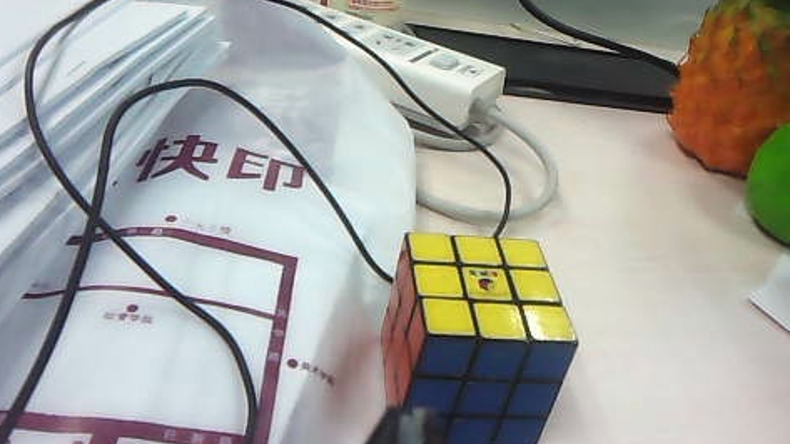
The approach-axis offset between the TCP and the power strip near (411, 59) is 14.6 in.
In camera coordinates, the pineapple near (762, 67) has a depth of 19.0 in.
To line up with the pineapple near (762, 67), the gripper must shift right.
